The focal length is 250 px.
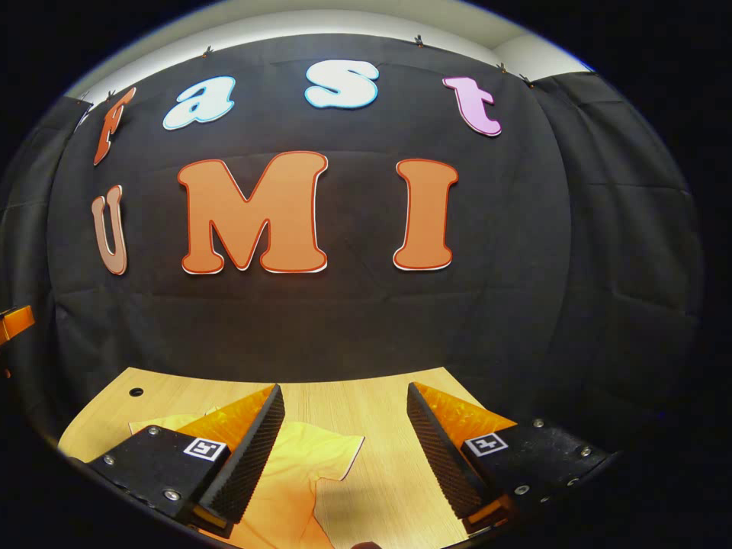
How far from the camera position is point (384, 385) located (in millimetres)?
654

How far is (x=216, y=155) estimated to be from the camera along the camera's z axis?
409mm

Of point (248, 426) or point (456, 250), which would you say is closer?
point (248, 426)

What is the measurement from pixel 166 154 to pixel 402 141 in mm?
569

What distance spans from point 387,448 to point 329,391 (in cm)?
26.8

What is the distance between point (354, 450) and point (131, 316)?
0.723 metres

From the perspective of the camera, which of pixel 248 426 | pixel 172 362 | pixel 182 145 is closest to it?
pixel 248 426

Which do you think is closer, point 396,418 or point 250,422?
point 250,422

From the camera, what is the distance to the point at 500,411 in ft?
2.549

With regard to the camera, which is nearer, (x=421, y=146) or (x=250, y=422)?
(x=250, y=422)

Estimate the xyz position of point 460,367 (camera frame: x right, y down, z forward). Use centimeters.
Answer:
(33.4, 35.6, 74.6)

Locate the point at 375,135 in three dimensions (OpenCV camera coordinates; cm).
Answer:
(3.1, -35.5, 47.3)

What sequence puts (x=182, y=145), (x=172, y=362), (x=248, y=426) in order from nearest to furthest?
(x=248, y=426) < (x=182, y=145) < (x=172, y=362)

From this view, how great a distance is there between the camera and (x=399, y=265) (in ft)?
1.882

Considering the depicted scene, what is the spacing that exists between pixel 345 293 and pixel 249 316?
9.44 inches

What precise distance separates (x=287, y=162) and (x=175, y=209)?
286 mm

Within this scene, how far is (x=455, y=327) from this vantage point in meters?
0.679

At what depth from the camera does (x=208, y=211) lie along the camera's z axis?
0.438m

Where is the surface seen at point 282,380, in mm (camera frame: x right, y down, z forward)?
(-232, 343, 614)

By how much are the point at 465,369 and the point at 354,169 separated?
77.6cm

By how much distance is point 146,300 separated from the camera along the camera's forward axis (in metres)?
0.458

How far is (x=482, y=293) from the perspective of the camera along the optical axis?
662 millimetres

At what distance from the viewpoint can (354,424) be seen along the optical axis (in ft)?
1.568
